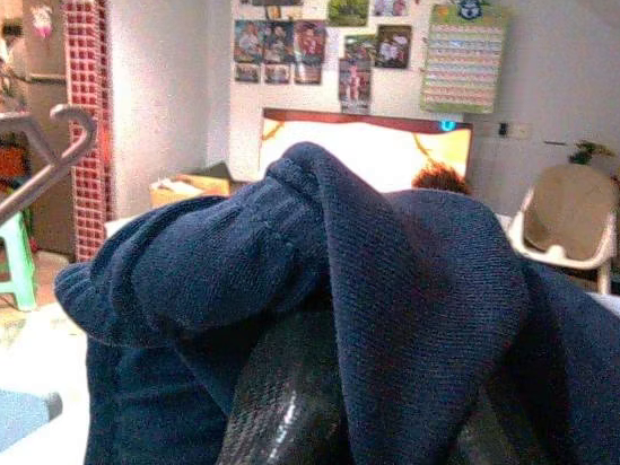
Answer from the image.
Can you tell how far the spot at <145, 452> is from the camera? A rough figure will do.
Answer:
0.11 metres.
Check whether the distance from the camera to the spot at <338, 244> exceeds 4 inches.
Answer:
No.
